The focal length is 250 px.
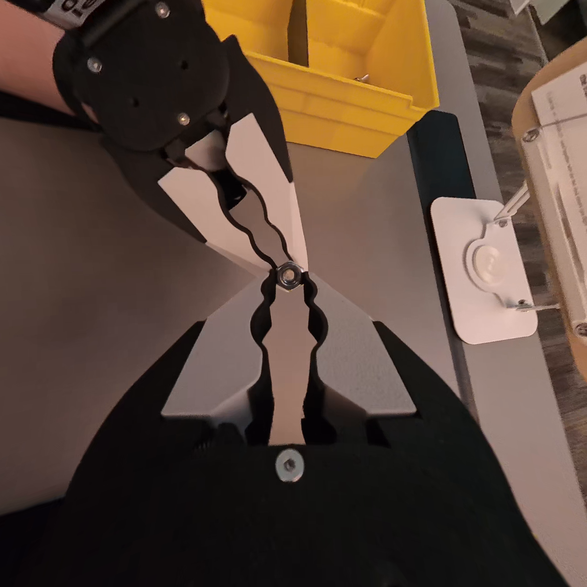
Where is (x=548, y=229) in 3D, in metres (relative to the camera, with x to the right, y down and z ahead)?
(0.237, -0.060, 0.229)

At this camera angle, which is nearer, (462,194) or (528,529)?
(528,529)

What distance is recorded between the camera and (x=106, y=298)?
0.793 ft

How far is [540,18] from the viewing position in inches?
84.57

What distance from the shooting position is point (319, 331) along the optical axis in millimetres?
102

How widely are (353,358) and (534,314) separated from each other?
0.478m

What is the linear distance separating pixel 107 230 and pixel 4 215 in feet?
0.273

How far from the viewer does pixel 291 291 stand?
0.295 meters

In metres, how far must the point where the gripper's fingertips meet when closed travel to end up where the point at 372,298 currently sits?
0.201

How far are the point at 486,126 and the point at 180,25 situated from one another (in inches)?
89.49

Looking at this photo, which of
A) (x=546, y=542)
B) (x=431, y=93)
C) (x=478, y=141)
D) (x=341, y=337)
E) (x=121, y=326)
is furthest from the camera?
(x=478, y=141)

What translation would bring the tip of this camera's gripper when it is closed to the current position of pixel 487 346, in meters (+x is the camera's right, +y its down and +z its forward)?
(0.285, 0.091, 0.207)

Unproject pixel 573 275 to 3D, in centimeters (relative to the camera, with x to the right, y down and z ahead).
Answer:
(24.6, -1.6, 21.7)

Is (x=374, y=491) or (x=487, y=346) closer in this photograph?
(x=374, y=491)

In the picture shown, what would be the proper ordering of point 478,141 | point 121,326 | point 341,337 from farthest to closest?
point 478,141 → point 121,326 → point 341,337

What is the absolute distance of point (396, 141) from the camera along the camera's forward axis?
0.385m

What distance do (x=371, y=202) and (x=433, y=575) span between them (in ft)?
1.209

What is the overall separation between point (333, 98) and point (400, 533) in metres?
0.333

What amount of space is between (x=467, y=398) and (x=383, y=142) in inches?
14.33

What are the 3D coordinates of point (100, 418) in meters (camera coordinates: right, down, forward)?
(-0.175, 0.113, 0.223)

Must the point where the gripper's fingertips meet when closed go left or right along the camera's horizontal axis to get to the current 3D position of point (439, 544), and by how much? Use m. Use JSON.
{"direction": "right", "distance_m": 0.025}

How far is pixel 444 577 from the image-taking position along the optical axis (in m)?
0.037

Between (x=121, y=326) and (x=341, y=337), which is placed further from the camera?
(x=121, y=326)

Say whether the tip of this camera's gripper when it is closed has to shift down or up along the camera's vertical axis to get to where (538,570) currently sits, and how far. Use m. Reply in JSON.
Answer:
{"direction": "down", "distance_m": 0.059}

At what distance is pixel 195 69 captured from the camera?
0.121 meters

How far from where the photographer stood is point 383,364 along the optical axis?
0.077 meters

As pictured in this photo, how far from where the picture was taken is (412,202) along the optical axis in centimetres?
37.1
